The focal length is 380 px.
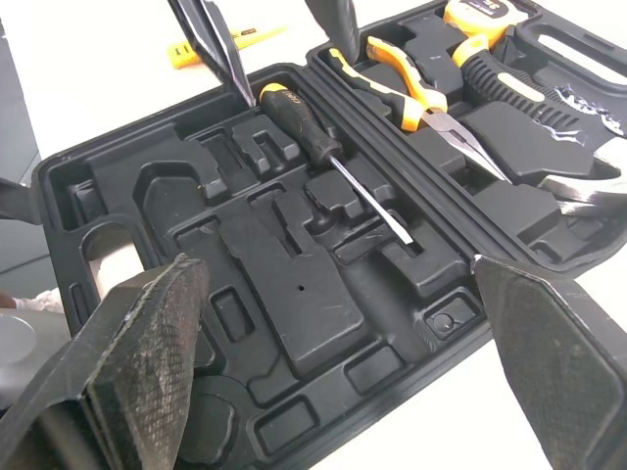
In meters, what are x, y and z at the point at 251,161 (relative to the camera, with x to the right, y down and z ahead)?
(-0.040, -0.046, 0.239)

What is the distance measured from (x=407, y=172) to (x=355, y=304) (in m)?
0.084

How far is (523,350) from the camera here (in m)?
0.077

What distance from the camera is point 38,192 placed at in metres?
0.221

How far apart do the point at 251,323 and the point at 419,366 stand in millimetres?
80

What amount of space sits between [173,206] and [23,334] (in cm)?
23.2

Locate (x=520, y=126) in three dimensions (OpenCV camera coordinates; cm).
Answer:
(12.6, -6.6, 23.1)

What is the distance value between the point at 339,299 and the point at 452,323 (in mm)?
54

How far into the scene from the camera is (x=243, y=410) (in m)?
0.163

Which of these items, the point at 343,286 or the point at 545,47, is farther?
the point at 545,47

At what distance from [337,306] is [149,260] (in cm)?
9.8

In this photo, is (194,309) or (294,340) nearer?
(194,309)

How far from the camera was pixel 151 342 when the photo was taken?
62 millimetres

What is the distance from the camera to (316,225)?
0.211 meters

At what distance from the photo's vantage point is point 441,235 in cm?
19.9

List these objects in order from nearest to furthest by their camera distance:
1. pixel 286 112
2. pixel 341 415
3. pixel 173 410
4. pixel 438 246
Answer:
pixel 173 410
pixel 341 415
pixel 438 246
pixel 286 112

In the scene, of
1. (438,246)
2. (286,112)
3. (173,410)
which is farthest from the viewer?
(286,112)

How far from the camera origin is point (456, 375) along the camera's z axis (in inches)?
6.78

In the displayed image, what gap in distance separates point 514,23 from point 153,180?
28.8 cm

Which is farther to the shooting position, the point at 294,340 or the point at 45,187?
the point at 45,187

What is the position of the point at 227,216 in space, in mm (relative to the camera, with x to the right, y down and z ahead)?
(-51, -11, 223)

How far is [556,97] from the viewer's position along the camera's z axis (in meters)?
0.243

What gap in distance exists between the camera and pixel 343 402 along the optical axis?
0.162 m
